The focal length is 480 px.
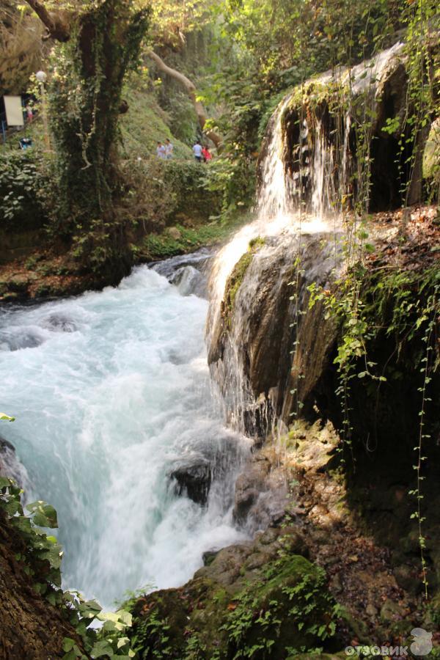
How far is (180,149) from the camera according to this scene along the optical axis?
68.8 ft

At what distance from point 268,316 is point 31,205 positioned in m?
9.57

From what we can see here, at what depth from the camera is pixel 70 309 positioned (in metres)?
10.7

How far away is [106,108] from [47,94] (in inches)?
56.3

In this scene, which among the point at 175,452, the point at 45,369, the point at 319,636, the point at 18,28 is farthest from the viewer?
the point at 18,28

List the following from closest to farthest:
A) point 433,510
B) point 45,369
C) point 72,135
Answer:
1. point 433,510
2. point 45,369
3. point 72,135

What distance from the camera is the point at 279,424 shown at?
588 cm

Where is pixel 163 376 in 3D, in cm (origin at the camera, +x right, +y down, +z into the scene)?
(-92, 76, 791)

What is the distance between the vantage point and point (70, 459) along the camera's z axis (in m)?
6.01

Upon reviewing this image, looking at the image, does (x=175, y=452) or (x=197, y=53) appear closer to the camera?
(x=175, y=452)

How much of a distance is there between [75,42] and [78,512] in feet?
33.1

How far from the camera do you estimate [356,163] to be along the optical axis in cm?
596

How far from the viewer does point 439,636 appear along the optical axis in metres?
3.40

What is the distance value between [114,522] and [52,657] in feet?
12.2

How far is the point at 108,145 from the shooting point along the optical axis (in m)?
12.0

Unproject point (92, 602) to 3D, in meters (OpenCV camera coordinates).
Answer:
(-0.67, 1.42, 2.52)

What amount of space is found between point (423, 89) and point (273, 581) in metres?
4.07

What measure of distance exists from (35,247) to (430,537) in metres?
11.5

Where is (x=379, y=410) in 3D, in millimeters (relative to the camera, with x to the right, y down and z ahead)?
(1492, 751, 4527)

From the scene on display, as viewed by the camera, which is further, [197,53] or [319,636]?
[197,53]

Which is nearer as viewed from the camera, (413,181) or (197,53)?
(413,181)

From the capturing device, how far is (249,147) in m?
9.76

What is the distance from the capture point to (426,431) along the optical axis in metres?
4.20
